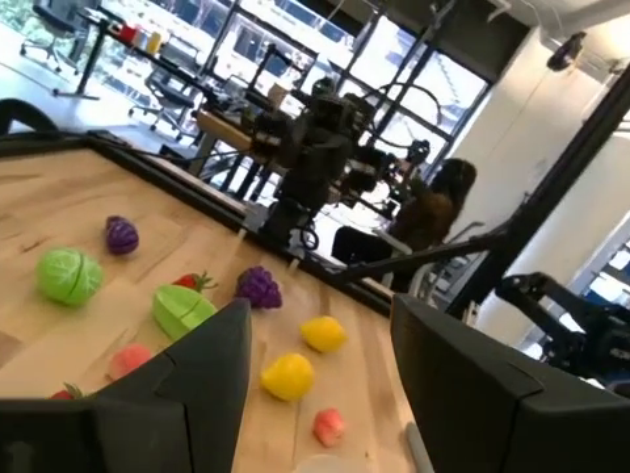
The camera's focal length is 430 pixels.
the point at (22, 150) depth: 0.540 meters
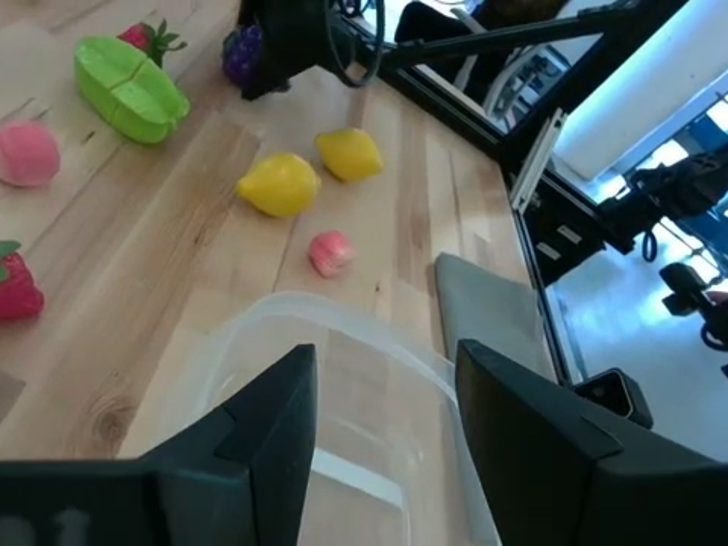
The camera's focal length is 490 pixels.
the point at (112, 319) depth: 0.226 meters
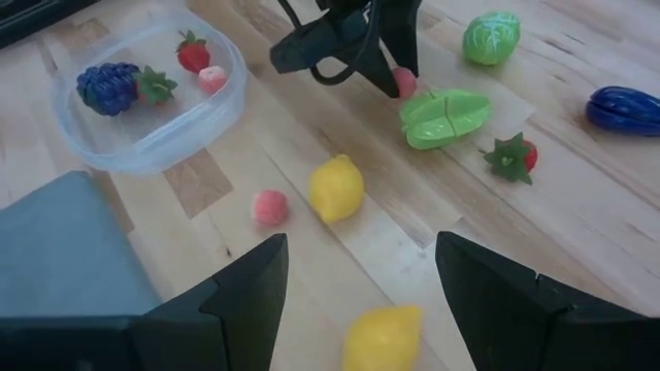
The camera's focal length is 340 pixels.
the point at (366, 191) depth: 0.286 meters
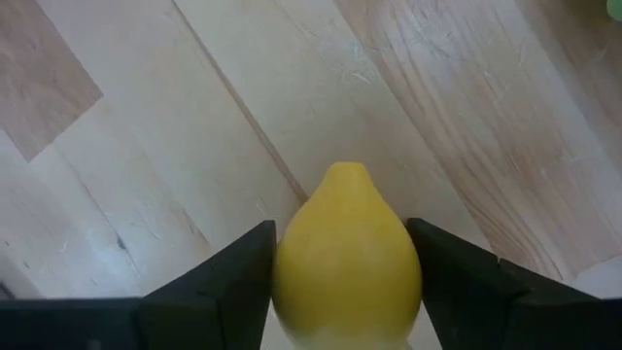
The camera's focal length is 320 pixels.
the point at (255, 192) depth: 0.115 meters
